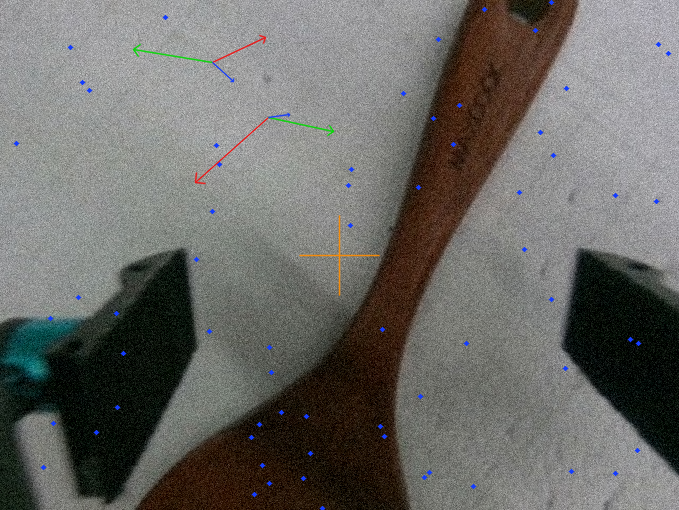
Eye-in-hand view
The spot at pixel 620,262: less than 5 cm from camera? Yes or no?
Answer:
no
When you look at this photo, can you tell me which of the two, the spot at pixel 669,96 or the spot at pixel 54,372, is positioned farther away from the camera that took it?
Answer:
the spot at pixel 669,96
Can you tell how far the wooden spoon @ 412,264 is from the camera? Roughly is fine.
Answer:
10 cm
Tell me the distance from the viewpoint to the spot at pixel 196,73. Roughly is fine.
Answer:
12 cm
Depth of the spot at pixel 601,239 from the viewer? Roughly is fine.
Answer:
11 cm
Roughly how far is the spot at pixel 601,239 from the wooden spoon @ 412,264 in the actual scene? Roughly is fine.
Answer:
5 cm
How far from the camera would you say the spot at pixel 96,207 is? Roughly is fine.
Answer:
12 cm
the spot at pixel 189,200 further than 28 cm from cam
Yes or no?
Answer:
no
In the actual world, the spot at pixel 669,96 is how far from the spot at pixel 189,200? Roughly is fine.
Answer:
12 cm
